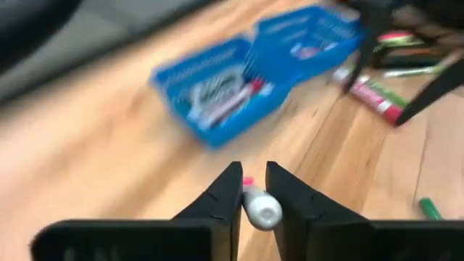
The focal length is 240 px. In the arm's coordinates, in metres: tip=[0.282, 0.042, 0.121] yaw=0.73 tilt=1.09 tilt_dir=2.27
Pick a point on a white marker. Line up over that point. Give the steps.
White marker: at (262, 206)
Where the gripper would land: (238, 255)
Gap right in the picture ~ -0.002 m
Gap up in the picture ~ -0.026 m, after correcting for the viewing angle (in raw pixels, the point is above the landing spot)
Picture right, in the arm's axes = (cos(yaw), sin(yaw)) = (cos(0.73), sin(0.73)) = (0.745, 0.667)
Picture up, in the arm's axes = (-sin(yaw), cos(yaw)) = (-0.667, 0.745)
Move = gap right * picture right + gap up * picture up = -0.002 * (0.745, 0.667) + (-0.026) * (-0.667, 0.745) = (0.016, -0.021) m
Target = tip + move = (0.282, 0.042) + (0.016, -0.021) = (0.298, 0.021) m
Distance to move = sqrt(0.016**2 + (-0.021)**2) = 0.026 m
Lined up to begin with (within 0.02 m)? 0.026 >= 0.02, so no
